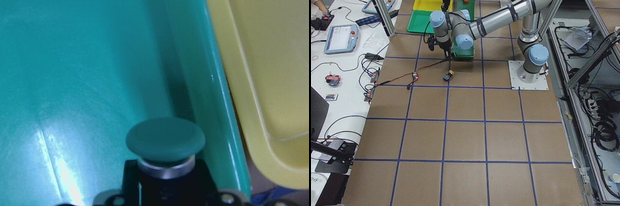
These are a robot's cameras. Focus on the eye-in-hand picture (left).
Find the depth of the green-capped button at 165,140.
13.6 cm.
In the gripper's camera frame: up or down to point at the green-capped button at 165,140?
Up.
